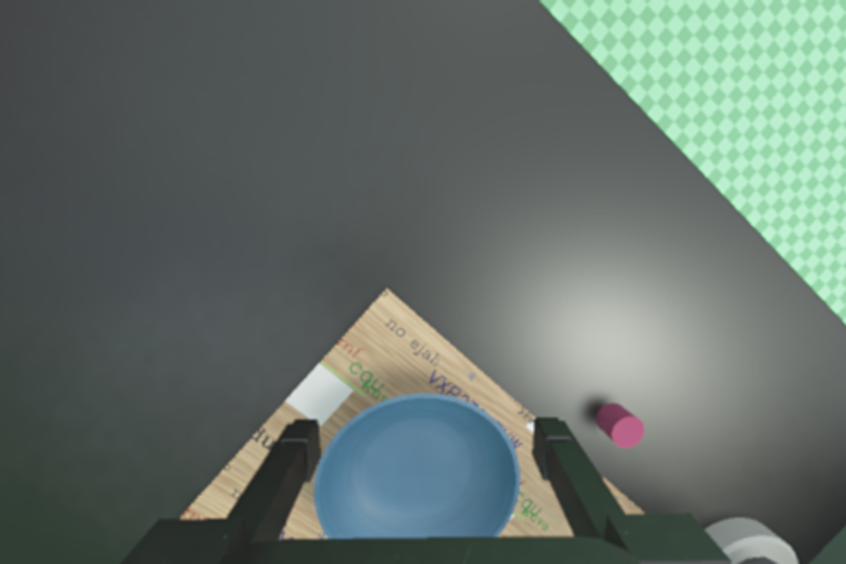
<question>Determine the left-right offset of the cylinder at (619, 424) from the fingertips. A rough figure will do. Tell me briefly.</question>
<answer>Looks like 13 cm right.</answer>
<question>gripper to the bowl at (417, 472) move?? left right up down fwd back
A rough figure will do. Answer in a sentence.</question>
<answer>The fingertips need to go 1 cm left, 10 cm down and 11 cm forward.</answer>
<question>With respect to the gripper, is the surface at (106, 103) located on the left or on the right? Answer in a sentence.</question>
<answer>I'm going with left.</answer>
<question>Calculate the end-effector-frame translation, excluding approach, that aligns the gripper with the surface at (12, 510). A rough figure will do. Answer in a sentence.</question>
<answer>The move is 27 cm left and 11 cm down.</answer>
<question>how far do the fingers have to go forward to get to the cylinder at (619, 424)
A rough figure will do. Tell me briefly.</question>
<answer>Around 11 cm to go.</answer>
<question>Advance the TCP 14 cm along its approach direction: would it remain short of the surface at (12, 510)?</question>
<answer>nope</answer>
